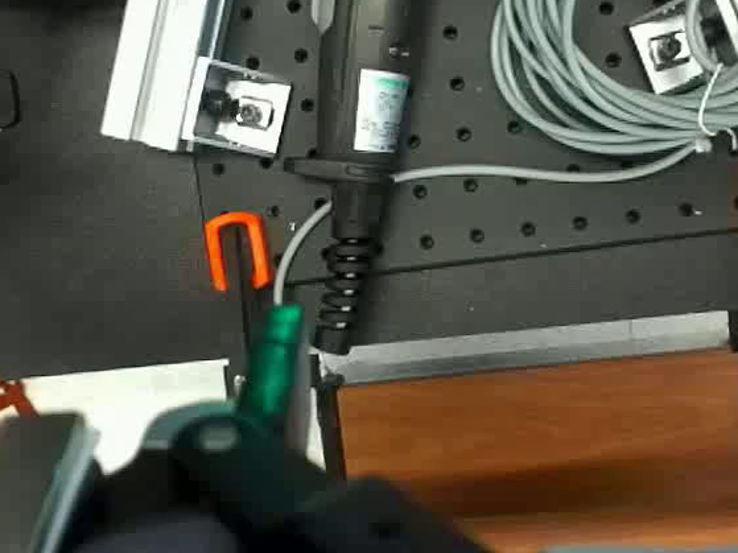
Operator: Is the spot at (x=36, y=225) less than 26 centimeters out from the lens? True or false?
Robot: false
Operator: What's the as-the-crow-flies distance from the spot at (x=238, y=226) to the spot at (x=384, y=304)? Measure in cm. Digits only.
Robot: 8.7
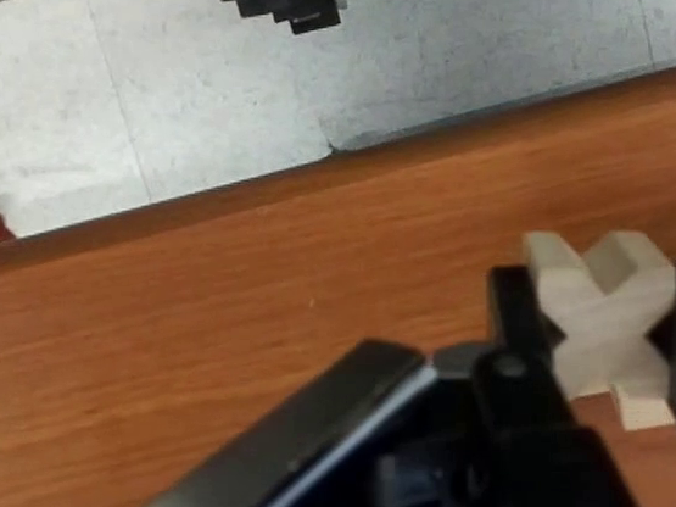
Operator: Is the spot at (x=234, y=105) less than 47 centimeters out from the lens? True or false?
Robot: false
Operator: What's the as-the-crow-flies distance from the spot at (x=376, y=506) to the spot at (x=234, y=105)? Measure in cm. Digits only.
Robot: 98.7
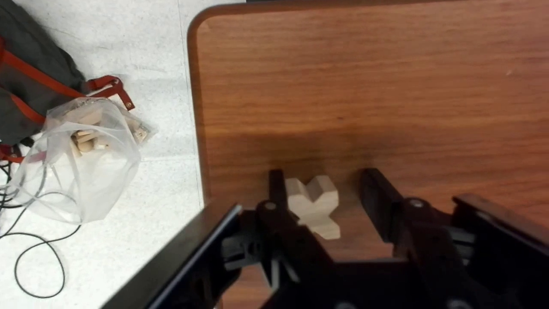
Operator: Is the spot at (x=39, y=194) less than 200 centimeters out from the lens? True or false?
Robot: true
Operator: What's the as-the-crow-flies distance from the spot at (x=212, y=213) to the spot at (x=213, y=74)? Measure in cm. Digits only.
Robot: 7.4
